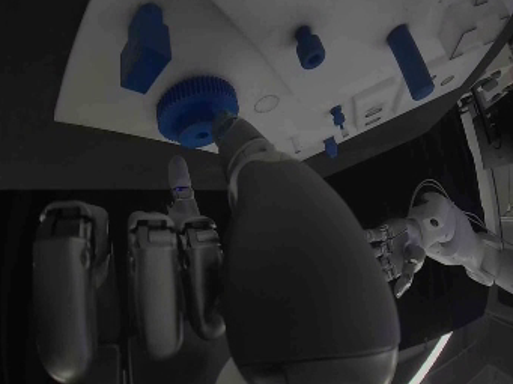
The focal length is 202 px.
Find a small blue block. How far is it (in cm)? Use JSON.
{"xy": [146, 44], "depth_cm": 6.2}
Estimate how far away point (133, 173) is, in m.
0.23
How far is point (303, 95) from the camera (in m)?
0.14
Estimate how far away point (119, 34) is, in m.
0.07
